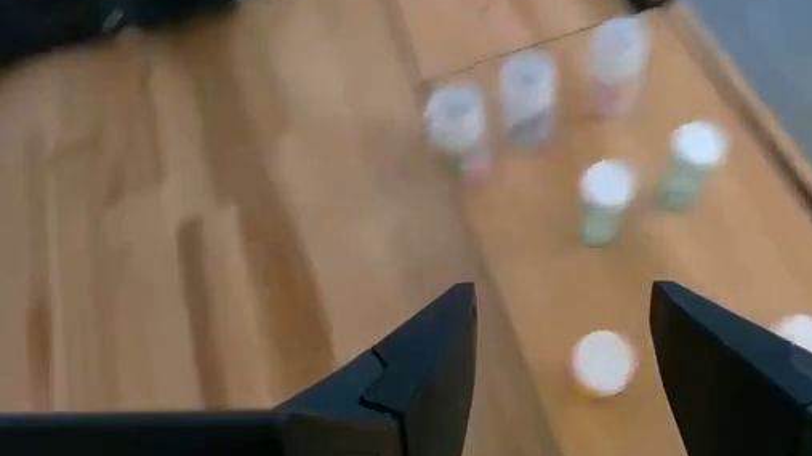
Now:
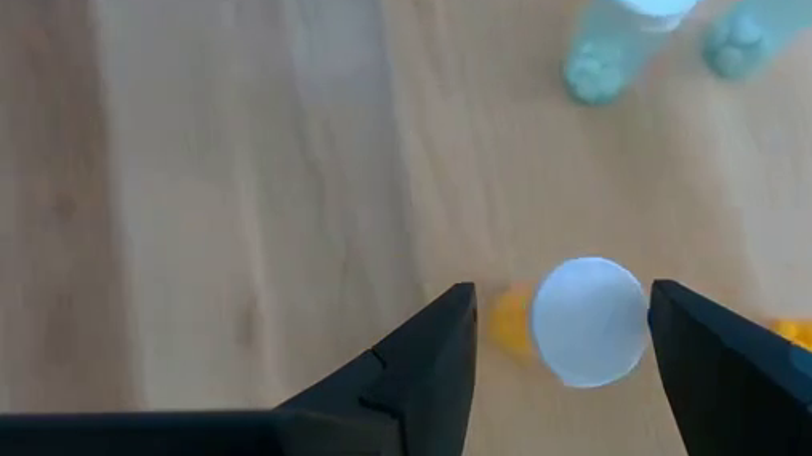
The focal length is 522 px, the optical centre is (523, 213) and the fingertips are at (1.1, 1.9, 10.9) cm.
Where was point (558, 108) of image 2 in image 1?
[580, 253]
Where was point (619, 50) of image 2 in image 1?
[604, 218]
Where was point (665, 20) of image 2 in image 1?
[620, 204]
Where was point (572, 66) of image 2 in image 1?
[583, 228]
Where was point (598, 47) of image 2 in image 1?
[594, 218]
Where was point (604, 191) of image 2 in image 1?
[616, 292]
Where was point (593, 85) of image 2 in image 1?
[597, 237]
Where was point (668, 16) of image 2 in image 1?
[621, 199]
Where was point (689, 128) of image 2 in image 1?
[660, 244]
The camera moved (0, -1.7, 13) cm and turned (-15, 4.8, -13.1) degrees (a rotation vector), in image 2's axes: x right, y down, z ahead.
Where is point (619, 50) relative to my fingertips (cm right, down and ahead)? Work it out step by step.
In image 1: (604, 218)
Lens distortion: small
Without the rotation = (604, 218) rotated by (15, -4.8, 13.1) degrees = (574, 94)
Disparity in x = 574 - 619 = -45 px
Pixels from centre = 574 - 523 = 51 px
Depth = (focal length × move right - pixels from centre × move ahead) / disparity = (522 × 0 - 51 × 13) / (-45) = (0 - 663) / (-45) = -663 / (-45) = 14.7 cm
Right of the camera = (x - centre x) × depth / focal length = (619 - 523) × 14.7 / 522 = 2.7 cm
Down from the camera = (y - centre y) × depth / focal length = (50 - 213) × 14.7 / 522 = -4.6 cm
From the fingertips = (right, down, depth) - fingertips = (2.7, -4.6, 14.7) - (1.1, 1.9, 10.9) = (1.6, -6.5, 3.8) cm
Is that point where the fingertips would close? no
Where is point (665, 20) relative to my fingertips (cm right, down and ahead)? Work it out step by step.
In image 1: (620, 204)
Lens distortion: small
Without the rotation = (620, 204) rotated by (15, -4.8, 13.1) degrees = (593, 84)
Disparity in x = 593 - 665 = -72 px
Pixels from centre = 593 - 523 = 70 px
Depth = (focal length × move right - pixels from centre × move ahead) / disparity = (522 × 0 - 70 × 13) / (-72) = (0 - 910) / (-72) = -910 / (-72) = 12.6 cm
Right of the camera = (x - centre x) × depth / focal length = (665 - 523) × 12.6 / 522 = 3.4 cm
Down from the camera = (y - centre y) × depth / focal length = (20 - 213) × 12.6 / 522 = -4.7 cm
From the fingertips = (right, down, depth) - fingertips = (3.4, -4.7, 12.6) - (1.1, 1.9, 10.9) = (2.3, -6.6, 1.7) cm
Is that point where the fingertips would close? no
